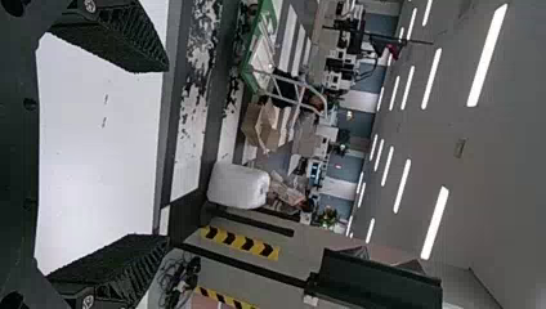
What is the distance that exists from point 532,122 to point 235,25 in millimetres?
2807

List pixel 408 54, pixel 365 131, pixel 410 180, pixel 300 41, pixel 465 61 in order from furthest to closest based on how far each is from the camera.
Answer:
1. pixel 365 131
2. pixel 408 54
3. pixel 410 180
4. pixel 300 41
5. pixel 465 61

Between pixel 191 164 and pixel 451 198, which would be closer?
pixel 191 164

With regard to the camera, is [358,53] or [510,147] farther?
[358,53]

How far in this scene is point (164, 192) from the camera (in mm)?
1986

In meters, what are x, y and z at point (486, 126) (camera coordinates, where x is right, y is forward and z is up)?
(2.504, 3.253, 0.312)

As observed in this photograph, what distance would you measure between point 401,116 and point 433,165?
12.857 feet

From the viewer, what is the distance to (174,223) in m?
2.219

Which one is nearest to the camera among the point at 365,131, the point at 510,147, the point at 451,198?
the point at 510,147

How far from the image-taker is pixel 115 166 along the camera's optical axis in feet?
1.623

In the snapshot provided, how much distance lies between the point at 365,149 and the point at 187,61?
41.935 feet

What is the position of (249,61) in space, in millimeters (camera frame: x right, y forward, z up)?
(-210, 2444, 808)

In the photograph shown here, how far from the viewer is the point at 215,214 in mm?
2683

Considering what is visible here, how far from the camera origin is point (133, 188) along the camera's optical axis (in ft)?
1.809

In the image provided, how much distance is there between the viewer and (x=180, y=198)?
2.229 m

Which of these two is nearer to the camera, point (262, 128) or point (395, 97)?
point (262, 128)

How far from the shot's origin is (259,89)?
2918 millimetres

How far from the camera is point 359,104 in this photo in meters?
13.504

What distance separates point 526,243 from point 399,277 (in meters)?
1.375

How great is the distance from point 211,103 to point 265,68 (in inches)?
34.06

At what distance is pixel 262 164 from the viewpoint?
4.523 meters

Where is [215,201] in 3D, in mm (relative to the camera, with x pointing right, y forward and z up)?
(-538, 2619, -453)

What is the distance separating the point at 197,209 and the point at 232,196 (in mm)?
359
